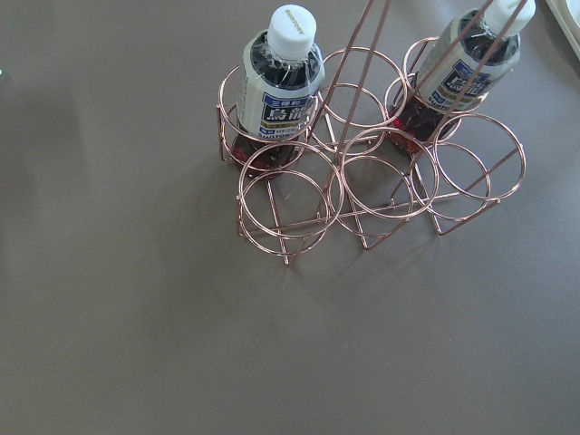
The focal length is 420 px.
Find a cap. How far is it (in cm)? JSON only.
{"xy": [293, 24], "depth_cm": 26.9}
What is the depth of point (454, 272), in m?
0.46
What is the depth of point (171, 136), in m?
0.47
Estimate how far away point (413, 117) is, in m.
0.43
